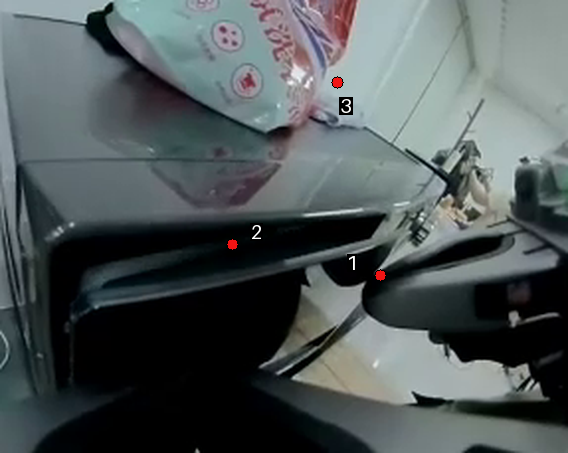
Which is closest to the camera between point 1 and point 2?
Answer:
point 2
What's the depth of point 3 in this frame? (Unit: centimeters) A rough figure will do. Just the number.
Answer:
151
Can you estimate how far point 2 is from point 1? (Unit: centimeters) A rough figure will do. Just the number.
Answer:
11
